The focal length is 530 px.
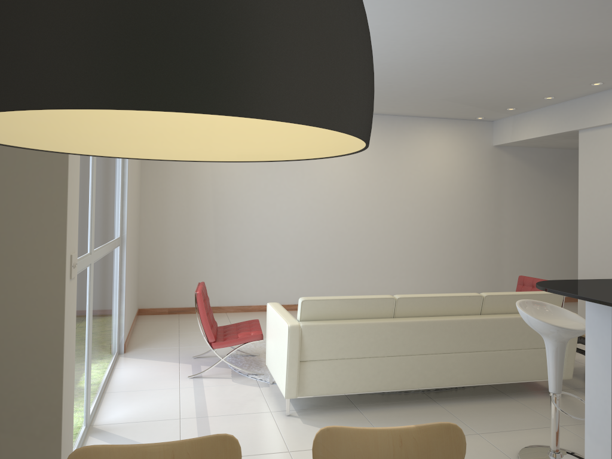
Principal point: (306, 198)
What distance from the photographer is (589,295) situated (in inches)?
101

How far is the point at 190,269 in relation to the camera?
26.2 ft

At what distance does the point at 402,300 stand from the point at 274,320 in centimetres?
111

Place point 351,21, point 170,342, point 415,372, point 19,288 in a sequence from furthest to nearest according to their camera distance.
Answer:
point 170,342, point 415,372, point 19,288, point 351,21

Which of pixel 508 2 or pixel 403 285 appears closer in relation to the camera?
pixel 508 2

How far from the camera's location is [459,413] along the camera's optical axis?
4215 mm

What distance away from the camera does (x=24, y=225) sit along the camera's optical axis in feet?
7.07

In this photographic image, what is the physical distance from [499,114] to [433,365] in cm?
551

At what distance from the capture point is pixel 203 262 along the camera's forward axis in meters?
8.04

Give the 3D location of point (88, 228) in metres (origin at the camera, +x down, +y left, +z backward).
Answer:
(0.21, 1.51, -3.68)

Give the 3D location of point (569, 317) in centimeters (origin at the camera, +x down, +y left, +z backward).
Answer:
(79, -176, -353)

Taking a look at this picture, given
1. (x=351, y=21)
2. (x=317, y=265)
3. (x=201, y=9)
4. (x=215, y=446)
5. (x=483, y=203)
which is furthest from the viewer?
(x=483, y=203)

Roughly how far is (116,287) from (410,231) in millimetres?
5019

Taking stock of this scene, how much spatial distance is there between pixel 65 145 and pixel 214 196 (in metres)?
7.19

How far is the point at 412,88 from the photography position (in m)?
6.86

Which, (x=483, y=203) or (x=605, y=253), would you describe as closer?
(x=605, y=253)

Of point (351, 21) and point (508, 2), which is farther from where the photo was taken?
point (508, 2)

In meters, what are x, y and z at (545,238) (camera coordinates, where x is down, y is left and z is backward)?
(0.71, -4.29, -9.46)

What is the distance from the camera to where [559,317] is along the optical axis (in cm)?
356

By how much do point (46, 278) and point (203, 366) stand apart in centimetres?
345

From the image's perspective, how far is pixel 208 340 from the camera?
501cm

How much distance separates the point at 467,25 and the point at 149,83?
4.49 m

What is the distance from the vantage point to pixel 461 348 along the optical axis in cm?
435
